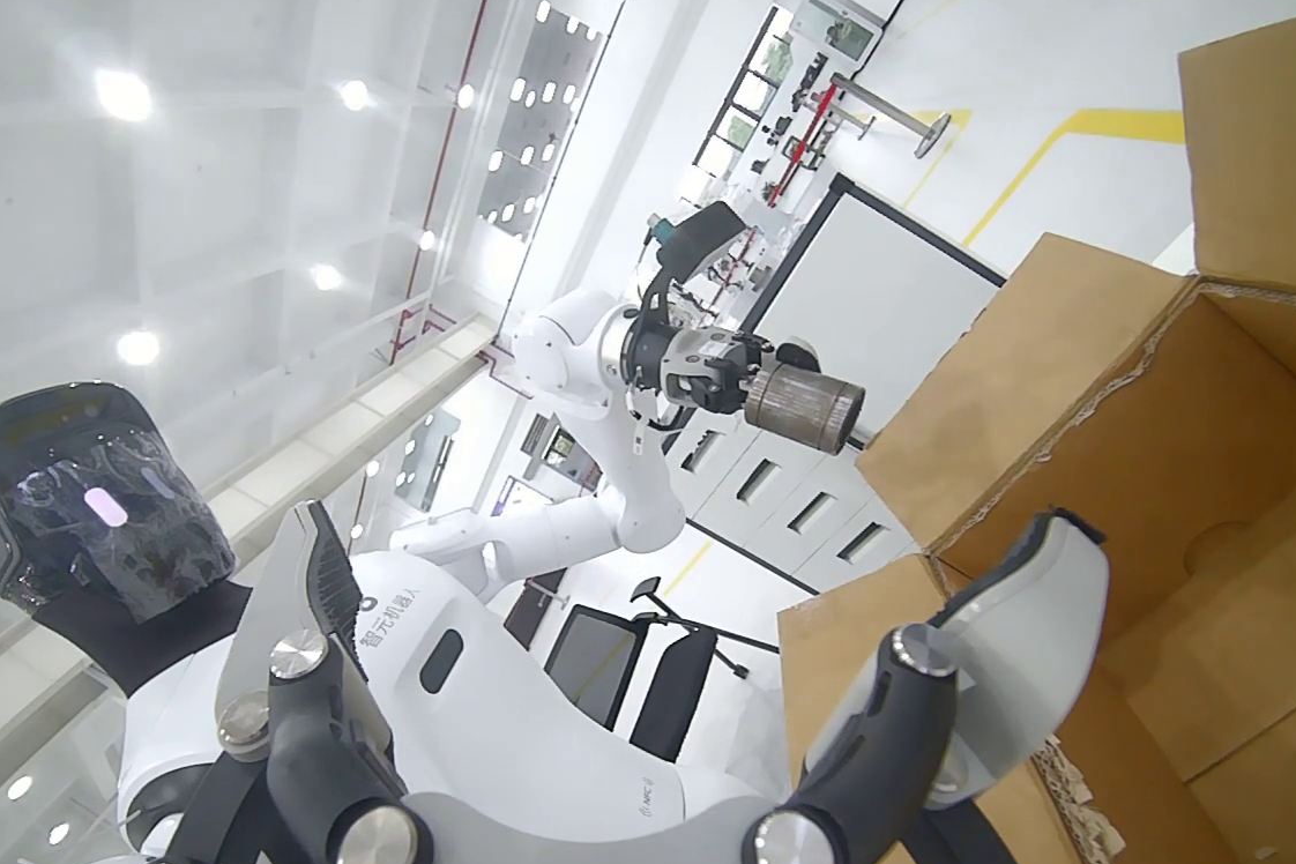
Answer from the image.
[request] Is the cylinder narrow enough to fit in a gripper that opens to 4 in? Write 1 for yes and 0 for no.
[reply] 1
[request] With the cylinder as the goal, is the required motion of the box at pixel <1181, 412> to the left or to the right in the image?
[reply] left
